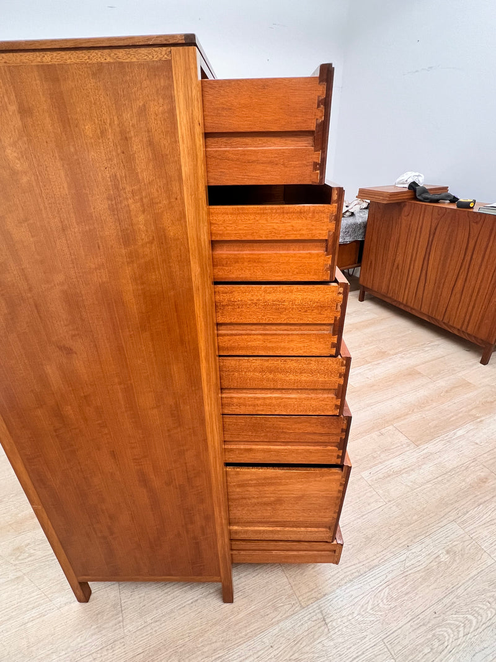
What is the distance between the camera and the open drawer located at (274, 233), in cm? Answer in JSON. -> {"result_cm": 86.6}
